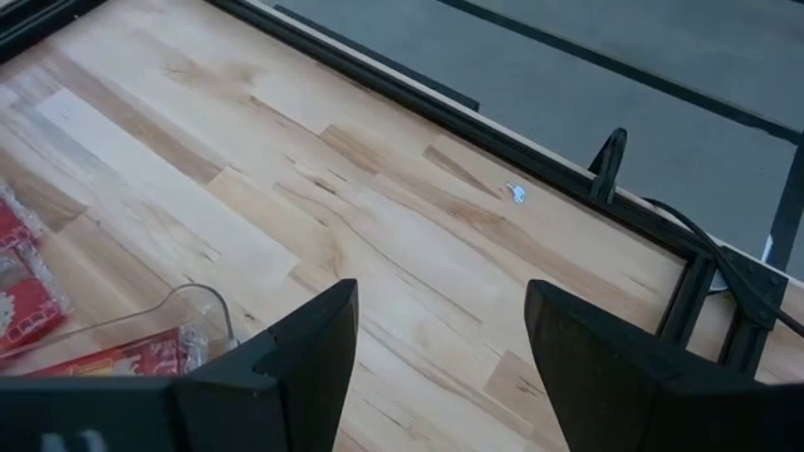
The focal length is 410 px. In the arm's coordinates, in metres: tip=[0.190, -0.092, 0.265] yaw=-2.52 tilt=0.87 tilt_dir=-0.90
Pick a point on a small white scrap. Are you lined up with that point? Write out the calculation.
Small white scrap: pixel (518, 190)
Where the gripper would land if it went straight down: (439, 408)
Gap right in the image ≈ 0.096 m
Gap up in the image ≈ 0.222 m
Image right, in the arm's axes = (cos(yaw), sin(yaw)) = (cos(-2.52), sin(-2.52)) = (-0.813, -0.582)
Image up, in the arm's axes = (-sin(yaw), cos(yaw)) = (0.582, -0.813)
Move = gap right · image right + gap up · image up = 0.096 · (-0.813, -0.582) + 0.222 · (0.582, -0.813) = (0.051, -0.236) m
New position = tip + move = (0.190, -0.092) + (0.051, -0.236) = (0.241, -0.328) m
Length of the move = √(0.051² + (-0.236)²) = 0.241 m
Lined up (within 0.02 m)? 0.241 ≥ 0.02, so no
